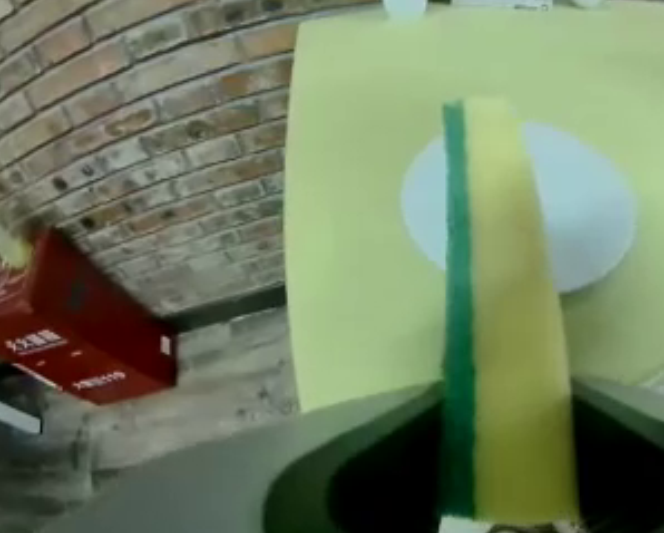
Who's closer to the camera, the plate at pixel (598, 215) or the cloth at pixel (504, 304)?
the cloth
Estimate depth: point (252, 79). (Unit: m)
0.564 meters
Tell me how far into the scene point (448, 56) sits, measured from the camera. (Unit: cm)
31.4 centimeters
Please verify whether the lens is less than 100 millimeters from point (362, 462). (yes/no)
yes
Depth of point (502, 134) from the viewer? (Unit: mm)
122 millimeters
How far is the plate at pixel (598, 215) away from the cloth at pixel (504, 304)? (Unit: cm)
11.8 centimeters
